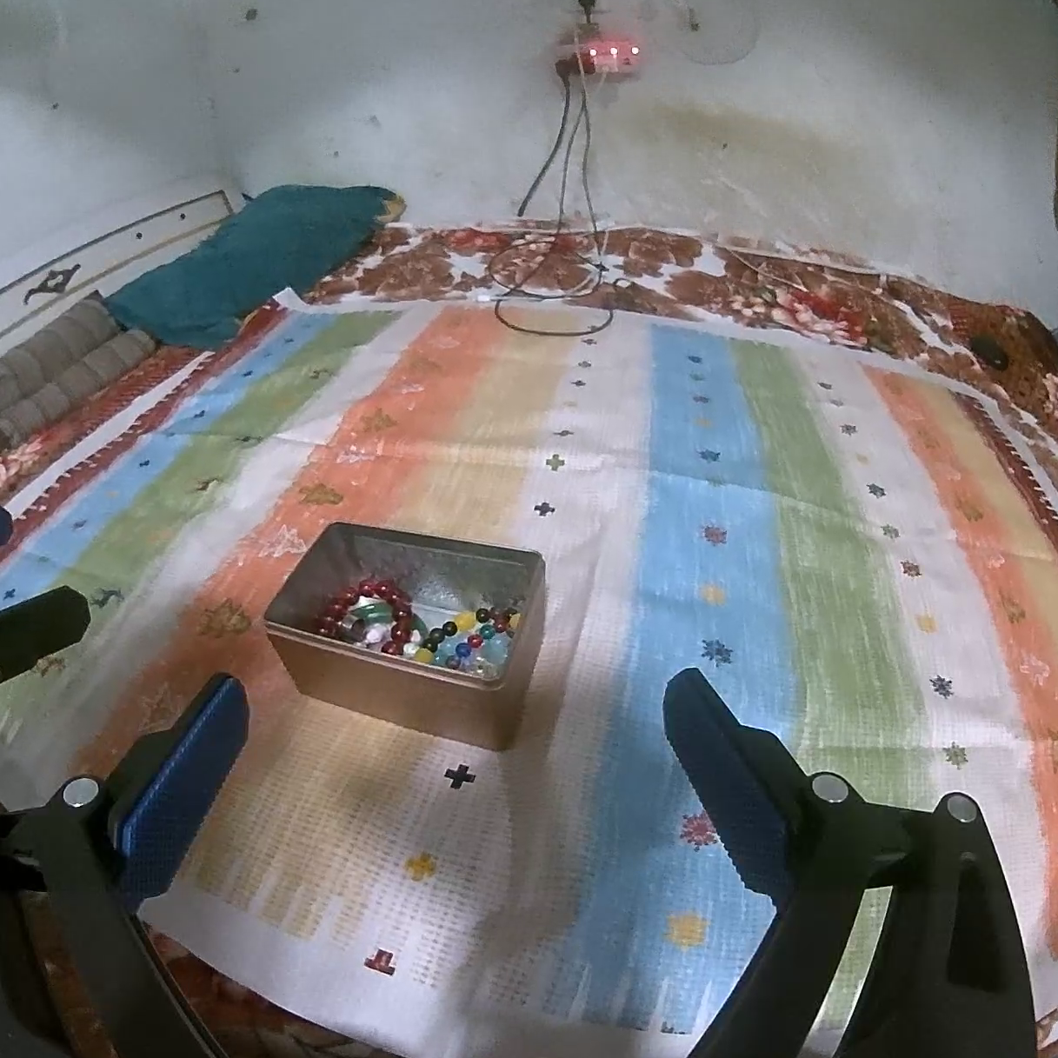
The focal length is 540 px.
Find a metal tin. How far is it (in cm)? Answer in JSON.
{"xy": [439, 573], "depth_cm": 33.5}
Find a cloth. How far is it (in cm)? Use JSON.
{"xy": [289, 236], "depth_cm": 91.0}
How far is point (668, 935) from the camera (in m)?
0.180
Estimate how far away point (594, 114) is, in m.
0.790
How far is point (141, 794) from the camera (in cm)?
6.7
